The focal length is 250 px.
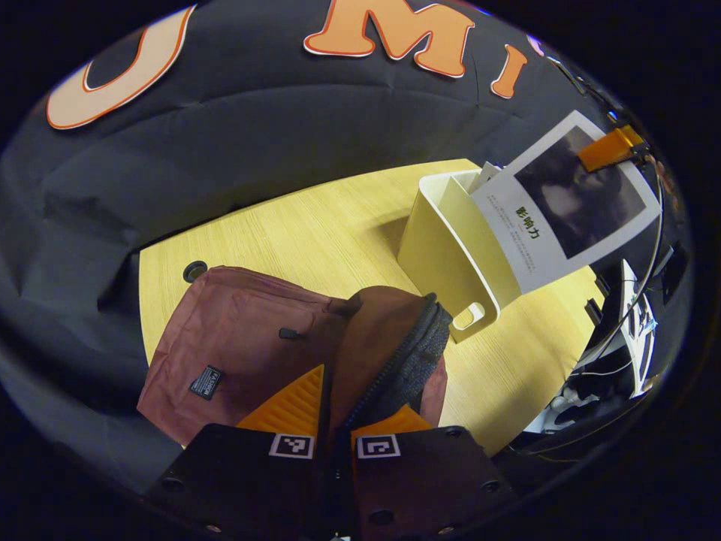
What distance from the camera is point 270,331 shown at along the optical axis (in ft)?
0.893

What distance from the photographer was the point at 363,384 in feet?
0.346

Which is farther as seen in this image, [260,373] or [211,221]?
[211,221]

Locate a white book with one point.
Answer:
(562, 202)

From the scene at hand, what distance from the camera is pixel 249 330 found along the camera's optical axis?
0.266 meters

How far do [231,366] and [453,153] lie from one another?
90.9cm

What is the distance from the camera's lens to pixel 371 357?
4.77 inches

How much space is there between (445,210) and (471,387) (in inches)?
13.99

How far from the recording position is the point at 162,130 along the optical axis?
0.208 m

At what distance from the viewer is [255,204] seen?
51.0 centimetres

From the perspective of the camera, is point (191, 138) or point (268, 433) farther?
point (191, 138)

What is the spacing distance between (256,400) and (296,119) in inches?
19.56

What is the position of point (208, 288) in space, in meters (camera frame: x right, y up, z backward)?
(-0.207, -0.028, -0.281)

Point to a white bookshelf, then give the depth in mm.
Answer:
(442, 248), 333 mm

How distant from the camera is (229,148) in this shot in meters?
0.320

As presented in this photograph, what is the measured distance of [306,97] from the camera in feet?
0.983

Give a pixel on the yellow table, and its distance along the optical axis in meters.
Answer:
(315, 226), 0.496 meters

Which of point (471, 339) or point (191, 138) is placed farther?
point (471, 339)

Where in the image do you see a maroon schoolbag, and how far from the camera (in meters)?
(224, 338), 0.252 meters

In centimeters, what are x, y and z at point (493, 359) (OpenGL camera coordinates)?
(25.3, -18.2, -37.1)

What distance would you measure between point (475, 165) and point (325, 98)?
0.714 meters
